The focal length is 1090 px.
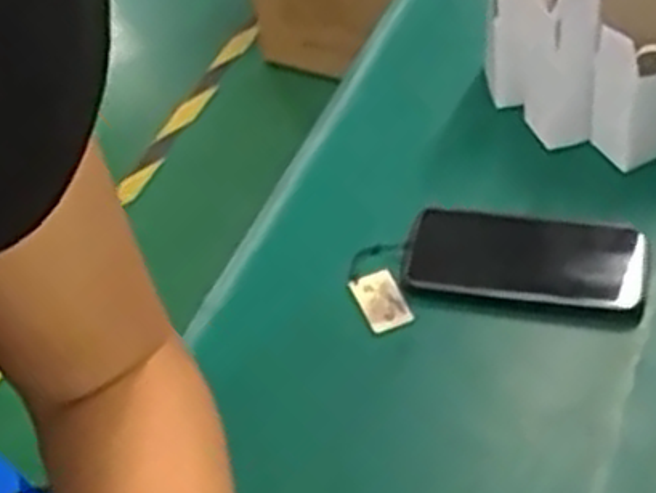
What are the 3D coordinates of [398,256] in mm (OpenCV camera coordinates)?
(51, 7, 785)

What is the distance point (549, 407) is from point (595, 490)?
0.069 meters

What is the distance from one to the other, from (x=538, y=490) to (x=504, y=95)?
0.353m

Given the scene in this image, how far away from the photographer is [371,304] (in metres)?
0.761

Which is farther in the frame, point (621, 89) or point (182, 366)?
point (621, 89)

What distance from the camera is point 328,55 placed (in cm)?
204.0

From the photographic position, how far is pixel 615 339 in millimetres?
727

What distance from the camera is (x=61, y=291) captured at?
0.371 meters

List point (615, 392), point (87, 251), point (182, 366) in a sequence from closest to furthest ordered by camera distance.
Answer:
point (87, 251), point (182, 366), point (615, 392)

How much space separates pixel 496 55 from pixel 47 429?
0.551 metres

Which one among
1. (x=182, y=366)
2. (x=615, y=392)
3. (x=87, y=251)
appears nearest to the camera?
(x=87, y=251)

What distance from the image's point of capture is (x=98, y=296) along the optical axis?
37.9 cm

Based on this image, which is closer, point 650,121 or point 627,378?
point 627,378

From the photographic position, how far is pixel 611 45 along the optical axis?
77.9cm

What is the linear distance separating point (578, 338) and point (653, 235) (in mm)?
112

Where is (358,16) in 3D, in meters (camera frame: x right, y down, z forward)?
(0.056, -0.414, 1.988)

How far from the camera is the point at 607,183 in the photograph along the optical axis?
831 mm

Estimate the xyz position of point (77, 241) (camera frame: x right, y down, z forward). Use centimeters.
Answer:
(-8.4, -0.1, 37.0)

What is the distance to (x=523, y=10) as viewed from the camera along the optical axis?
0.808m

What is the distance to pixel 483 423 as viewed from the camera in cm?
72.0

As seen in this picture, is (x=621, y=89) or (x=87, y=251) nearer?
(x=87, y=251)

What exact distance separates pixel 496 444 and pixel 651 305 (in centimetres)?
15.5

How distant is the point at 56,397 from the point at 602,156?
54.4 cm
